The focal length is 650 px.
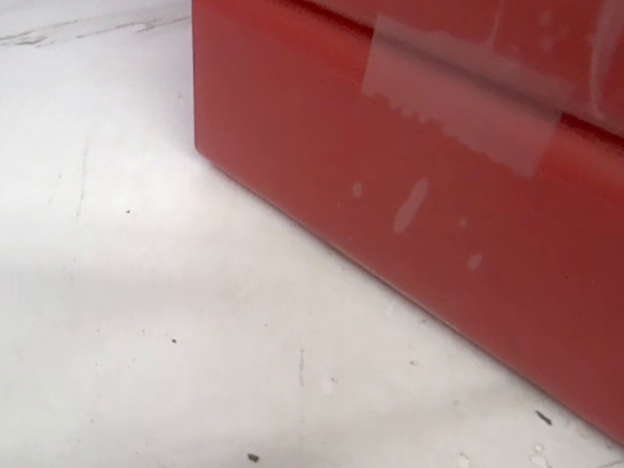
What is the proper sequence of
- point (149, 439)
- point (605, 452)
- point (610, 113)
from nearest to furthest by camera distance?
1. point (610, 113)
2. point (149, 439)
3. point (605, 452)

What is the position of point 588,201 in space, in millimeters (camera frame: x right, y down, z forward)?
(54, -6, 170)

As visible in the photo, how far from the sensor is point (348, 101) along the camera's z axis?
0.645ft

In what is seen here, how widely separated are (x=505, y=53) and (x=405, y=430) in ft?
0.31

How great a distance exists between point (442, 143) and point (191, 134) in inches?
4.83

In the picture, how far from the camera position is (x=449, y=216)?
19.5 cm

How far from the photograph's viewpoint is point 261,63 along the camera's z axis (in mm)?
210

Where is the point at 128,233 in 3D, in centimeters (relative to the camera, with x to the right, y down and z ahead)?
(-6.7, -0.1, 23.6)

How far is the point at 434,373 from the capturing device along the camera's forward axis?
214 mm

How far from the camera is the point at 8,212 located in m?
0.24

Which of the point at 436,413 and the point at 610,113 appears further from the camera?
the point at 436,413

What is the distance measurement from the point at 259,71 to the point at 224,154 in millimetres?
42

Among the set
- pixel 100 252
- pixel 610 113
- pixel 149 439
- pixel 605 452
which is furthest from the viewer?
pixel 100 252

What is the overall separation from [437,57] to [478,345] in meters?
0.08

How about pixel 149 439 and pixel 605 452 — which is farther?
pixel 605 452

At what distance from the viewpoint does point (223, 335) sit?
212mm

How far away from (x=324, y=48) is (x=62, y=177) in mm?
120

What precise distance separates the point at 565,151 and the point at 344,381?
0.267ft

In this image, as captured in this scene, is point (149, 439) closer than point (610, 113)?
No

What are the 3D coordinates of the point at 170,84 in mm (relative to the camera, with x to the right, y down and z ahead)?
(-64, -65, 299)

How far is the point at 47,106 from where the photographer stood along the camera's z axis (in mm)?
283

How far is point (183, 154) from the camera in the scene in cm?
26.9

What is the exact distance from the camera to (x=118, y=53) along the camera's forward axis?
1.031 ft
